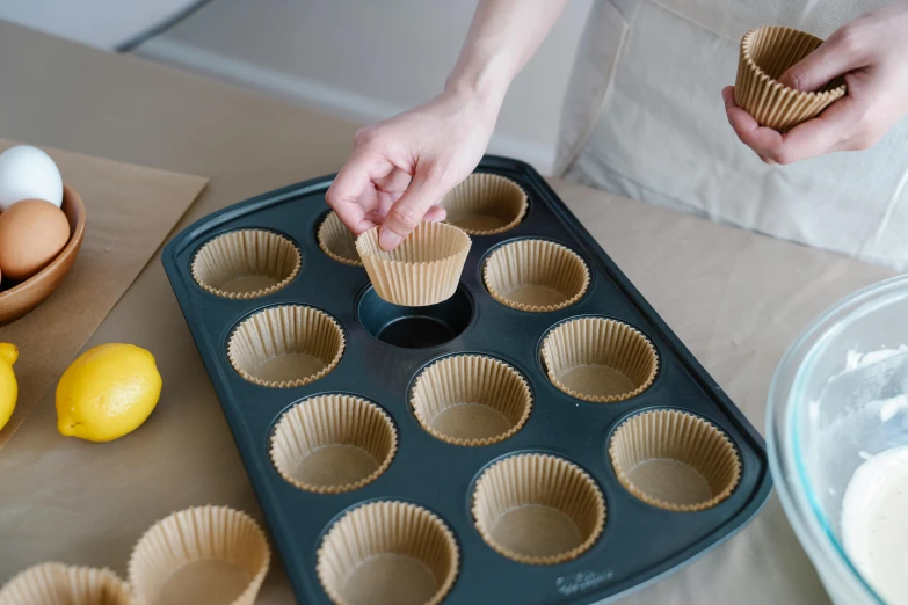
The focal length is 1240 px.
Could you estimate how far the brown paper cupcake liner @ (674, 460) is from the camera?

706 millimetres

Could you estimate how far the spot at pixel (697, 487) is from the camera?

690 millimetres

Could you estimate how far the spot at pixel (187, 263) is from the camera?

778 millimetres

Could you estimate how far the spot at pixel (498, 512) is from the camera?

679 millimetres

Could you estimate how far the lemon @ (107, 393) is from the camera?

674 millimetres

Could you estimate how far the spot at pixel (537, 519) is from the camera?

681 millimetres

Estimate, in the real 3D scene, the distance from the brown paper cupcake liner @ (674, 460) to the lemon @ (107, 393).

317 millimetres

